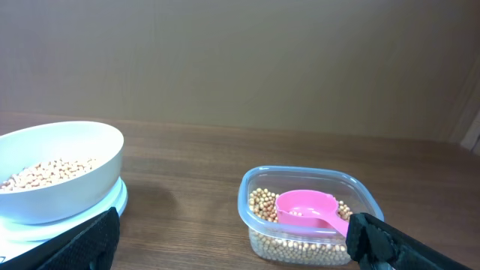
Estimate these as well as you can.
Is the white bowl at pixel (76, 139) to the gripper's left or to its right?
left

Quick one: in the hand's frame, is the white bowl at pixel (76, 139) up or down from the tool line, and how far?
down by 8.8 centimeters

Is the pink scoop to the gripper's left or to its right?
right

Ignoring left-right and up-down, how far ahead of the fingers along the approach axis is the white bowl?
25.7 centimeters

